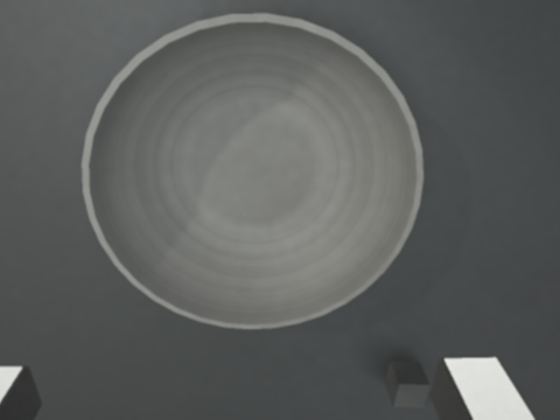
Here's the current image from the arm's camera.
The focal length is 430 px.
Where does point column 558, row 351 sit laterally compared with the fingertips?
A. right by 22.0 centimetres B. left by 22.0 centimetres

A

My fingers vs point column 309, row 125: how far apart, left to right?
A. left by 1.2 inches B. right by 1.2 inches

B

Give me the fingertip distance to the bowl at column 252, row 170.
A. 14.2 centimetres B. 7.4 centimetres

A

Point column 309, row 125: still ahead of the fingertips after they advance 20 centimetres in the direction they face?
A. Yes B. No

B

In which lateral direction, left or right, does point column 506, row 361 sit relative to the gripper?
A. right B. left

A

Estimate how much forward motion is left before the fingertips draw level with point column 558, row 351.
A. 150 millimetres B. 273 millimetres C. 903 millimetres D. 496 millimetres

A

